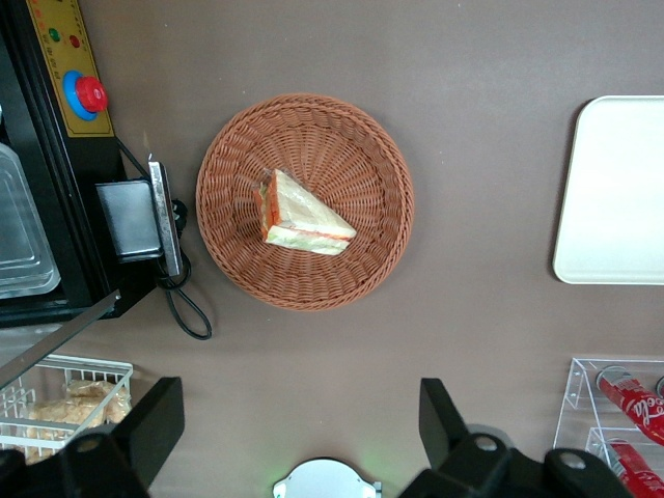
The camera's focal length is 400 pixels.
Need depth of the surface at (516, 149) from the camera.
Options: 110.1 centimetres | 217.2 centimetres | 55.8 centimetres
55.8 centimetres
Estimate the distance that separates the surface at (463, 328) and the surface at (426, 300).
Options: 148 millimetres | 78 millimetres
78 millimetres
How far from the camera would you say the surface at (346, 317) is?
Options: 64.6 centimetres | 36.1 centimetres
64.6 centimetres
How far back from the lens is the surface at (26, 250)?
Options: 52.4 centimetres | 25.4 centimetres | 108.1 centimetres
52.4 centimetres
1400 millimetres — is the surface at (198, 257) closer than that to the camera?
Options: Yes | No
Yes
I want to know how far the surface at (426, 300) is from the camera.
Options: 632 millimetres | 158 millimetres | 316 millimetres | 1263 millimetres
632 millimetres
